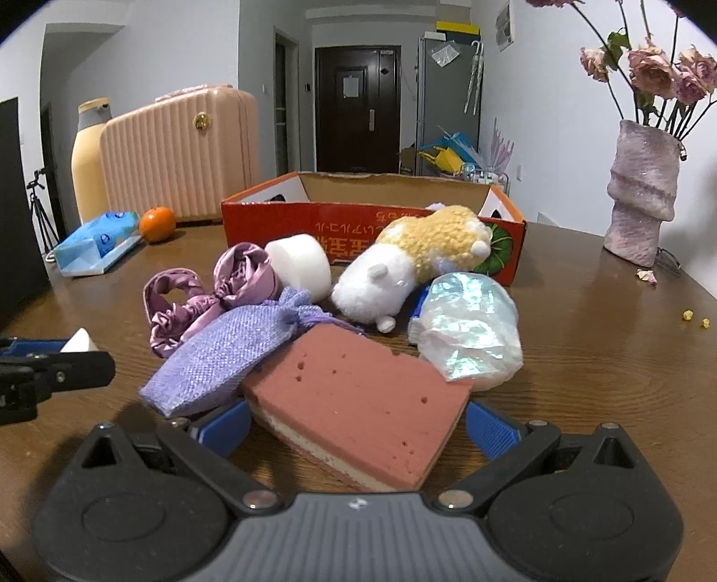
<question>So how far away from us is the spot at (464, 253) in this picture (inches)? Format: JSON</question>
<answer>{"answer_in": 9.2}</answer>
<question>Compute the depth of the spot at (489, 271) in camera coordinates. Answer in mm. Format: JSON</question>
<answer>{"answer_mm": 316}</answer>
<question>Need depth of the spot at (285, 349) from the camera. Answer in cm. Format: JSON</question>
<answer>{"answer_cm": 18.1}</answer>
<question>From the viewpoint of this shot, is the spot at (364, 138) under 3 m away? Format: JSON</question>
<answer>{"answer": false}</answer>
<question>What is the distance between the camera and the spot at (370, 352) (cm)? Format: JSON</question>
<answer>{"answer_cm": 18.1}</answer>
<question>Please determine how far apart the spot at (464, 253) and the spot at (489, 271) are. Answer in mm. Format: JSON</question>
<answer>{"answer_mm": 98}</answer>
